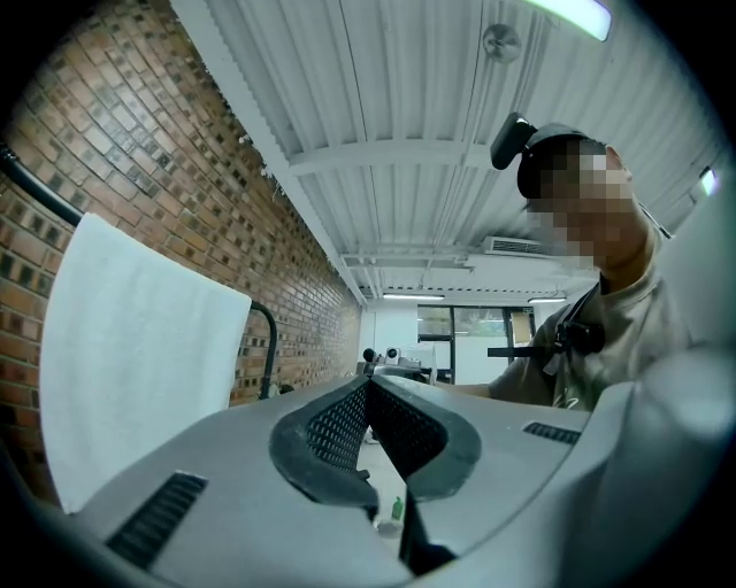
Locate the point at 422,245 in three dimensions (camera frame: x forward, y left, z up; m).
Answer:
(2.410, -0.780, 0.691)

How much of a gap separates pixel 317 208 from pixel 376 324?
285.0cm

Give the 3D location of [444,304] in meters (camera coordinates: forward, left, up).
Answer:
(4.388, -2.008, -0.327)

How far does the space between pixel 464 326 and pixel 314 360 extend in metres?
3.980

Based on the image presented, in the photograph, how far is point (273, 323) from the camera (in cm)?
52.6

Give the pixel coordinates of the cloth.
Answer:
[125,357]

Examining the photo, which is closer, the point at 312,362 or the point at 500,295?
the point at 312,362

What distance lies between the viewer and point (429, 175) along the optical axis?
1.388 metres

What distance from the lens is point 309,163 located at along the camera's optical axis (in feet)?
3.775

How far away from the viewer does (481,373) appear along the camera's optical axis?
12.354 feet

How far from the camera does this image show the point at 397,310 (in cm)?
405.2

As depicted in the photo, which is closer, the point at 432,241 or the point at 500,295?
the point at 432,241

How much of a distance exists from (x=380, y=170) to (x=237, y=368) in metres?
1.828

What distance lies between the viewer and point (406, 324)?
3918 millimetres

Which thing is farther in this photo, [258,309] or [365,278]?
[365,278]

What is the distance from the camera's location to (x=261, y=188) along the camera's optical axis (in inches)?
34.58

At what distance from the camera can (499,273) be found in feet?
10.452

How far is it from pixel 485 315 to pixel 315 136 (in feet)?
17.102
